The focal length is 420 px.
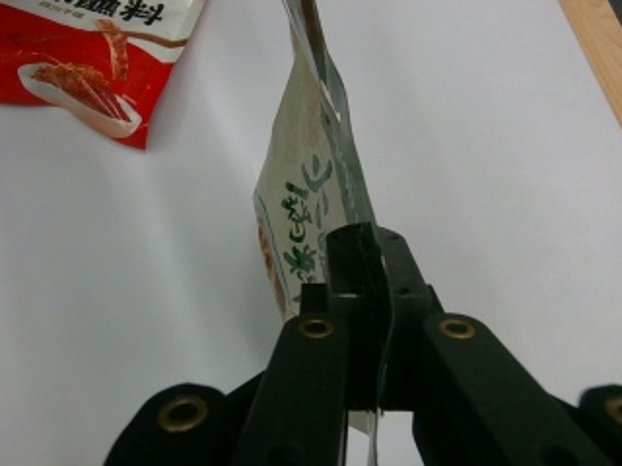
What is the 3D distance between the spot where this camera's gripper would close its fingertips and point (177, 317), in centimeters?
17.3

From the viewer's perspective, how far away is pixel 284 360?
6.5 centimetres

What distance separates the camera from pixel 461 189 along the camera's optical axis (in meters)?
0.308

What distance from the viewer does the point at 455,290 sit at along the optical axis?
11.34 inches

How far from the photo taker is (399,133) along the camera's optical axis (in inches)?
12.24

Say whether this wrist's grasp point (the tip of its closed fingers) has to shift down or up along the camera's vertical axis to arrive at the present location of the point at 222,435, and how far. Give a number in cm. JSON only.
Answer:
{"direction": "down", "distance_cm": 1.8}

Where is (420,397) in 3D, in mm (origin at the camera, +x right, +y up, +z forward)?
(19, -29, 74)

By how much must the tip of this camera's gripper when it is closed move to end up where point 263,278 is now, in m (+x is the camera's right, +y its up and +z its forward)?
(-0.042, -0.020, 0.155)

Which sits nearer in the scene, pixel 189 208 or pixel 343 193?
pixel 343 193

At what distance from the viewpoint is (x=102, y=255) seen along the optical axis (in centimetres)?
25.4

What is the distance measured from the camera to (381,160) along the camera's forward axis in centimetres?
30.3

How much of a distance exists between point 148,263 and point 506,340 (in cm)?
24.1

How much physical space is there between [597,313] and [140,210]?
32.8 cm

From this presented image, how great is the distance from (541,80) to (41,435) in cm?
43.0

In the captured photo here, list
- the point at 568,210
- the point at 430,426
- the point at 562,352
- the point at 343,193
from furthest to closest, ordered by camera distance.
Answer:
the point at 568,210 → the point at 562,352 → the point at 343,193 → the point at 430,426

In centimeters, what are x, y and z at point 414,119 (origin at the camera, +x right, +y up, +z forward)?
(7.9, 8.6, 31.6)

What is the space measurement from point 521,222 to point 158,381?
271mm

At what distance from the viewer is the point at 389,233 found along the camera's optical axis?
4.11 inches

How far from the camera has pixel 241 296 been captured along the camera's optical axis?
10.33 inches

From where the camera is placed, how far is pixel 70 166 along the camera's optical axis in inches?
10.37

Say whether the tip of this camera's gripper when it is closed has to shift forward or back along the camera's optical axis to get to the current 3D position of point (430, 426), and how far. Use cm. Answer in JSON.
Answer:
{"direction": "back", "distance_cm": 4.2}

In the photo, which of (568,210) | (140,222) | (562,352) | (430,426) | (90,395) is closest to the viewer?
(430,426)

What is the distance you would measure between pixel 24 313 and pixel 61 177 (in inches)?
3.24

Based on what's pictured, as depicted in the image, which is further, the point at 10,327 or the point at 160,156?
the point at 160,156

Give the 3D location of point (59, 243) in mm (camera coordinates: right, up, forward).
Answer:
(-148, -6, 251)

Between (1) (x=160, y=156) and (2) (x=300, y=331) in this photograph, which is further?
(1) (x=160, y=156)

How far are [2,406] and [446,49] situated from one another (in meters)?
0.381
